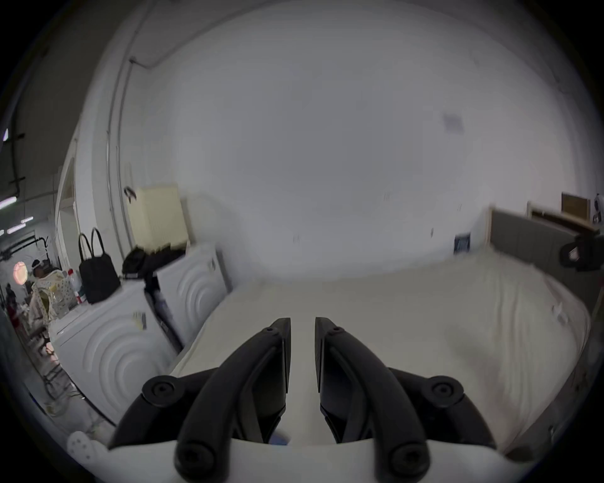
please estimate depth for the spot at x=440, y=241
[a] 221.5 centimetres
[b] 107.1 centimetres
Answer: [b] 107.1 centimetres
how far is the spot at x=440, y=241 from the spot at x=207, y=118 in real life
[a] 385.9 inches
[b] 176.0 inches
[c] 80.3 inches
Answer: [c] 80.3 inches
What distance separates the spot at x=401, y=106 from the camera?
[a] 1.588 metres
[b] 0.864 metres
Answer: [b] 0.864 metres
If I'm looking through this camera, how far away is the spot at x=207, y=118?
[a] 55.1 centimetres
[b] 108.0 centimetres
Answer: [b] 108.0 centimetres
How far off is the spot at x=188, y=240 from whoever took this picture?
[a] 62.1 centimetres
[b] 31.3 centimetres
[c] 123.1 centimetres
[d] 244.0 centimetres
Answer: [c] 123.1 centimetres
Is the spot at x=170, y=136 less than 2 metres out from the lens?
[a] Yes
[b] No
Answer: [a] Yes
